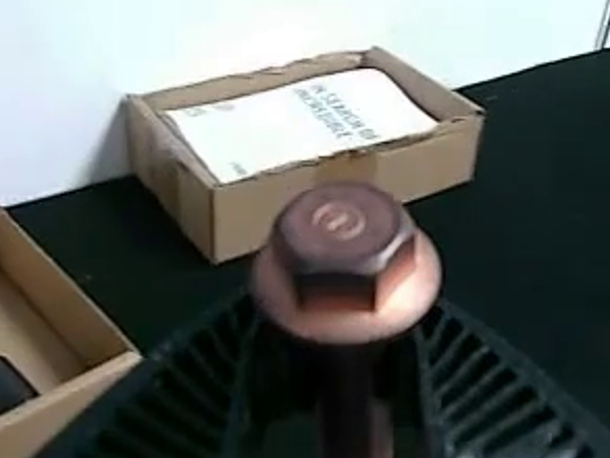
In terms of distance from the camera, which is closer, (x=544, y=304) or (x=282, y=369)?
(x=282, y=369)

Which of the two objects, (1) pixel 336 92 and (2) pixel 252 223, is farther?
(1) pixel 336 92

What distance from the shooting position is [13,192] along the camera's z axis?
0.52m

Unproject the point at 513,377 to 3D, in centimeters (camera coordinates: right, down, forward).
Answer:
(2.3, 1.6, 10.2)

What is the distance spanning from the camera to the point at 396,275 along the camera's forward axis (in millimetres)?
108

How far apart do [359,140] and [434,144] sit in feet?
0.14

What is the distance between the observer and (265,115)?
1.775 ft

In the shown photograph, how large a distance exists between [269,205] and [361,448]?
14.21 inches

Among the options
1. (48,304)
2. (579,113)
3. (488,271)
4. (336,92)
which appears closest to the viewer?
(48,304)

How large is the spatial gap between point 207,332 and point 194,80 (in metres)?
0.45

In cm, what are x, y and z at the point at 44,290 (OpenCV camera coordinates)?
(-11.4, 2.6, 43.8)

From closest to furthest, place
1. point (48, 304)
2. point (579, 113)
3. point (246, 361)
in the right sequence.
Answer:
point (246, 361) < point (48, 304) < point (579, 113)

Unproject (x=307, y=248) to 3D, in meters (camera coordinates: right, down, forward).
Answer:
(0.000, 0.002, 0.108)

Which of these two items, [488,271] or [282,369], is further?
[488,271]

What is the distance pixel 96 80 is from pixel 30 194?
0.07 m

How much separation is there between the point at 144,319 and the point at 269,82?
18.2 cm

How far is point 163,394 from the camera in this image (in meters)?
0.10

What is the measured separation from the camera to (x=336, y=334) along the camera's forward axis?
109 mm

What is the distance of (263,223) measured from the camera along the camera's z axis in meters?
0.49

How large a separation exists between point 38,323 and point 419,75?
0.878ft

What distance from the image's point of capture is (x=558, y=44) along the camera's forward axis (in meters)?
0.72

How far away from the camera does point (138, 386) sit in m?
0.10

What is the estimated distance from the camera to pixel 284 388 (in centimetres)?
11.7
